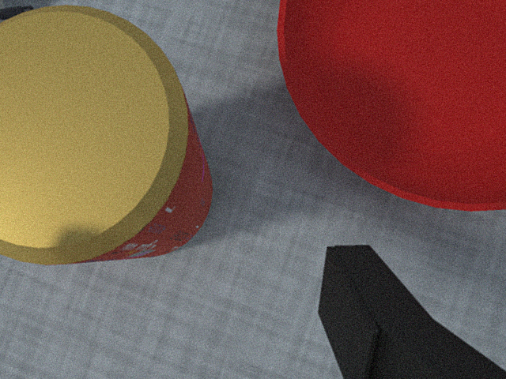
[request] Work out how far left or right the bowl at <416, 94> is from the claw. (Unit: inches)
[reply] 4.7 inches right
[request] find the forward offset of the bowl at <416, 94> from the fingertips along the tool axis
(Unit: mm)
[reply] approx. 146 millimetres
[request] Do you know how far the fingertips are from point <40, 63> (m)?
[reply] approx. 0.061 metres
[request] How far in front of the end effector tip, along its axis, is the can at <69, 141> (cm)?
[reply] approx. 3.3 centimetres
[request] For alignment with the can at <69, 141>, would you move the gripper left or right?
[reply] left
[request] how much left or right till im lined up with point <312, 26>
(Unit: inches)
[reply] 2.8 inches right
